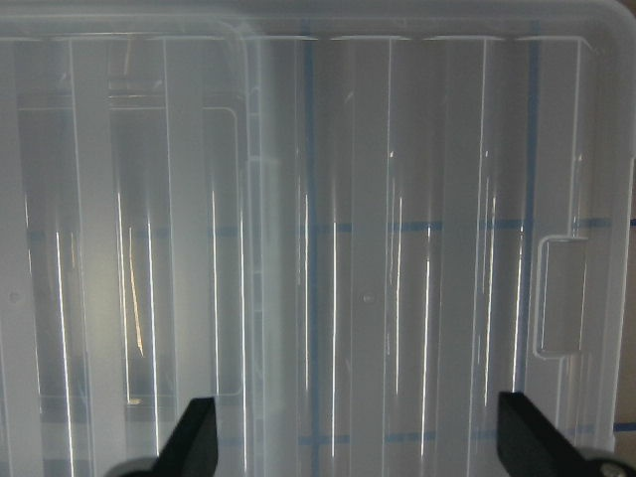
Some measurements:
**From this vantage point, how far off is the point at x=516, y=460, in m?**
Roughly 0.132 m

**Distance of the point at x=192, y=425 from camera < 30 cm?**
Yes

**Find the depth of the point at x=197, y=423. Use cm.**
Roughly 12.7 cm

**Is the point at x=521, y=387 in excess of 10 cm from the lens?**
Yes

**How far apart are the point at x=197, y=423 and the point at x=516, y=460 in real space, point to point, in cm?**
Roughly 9.1 cm

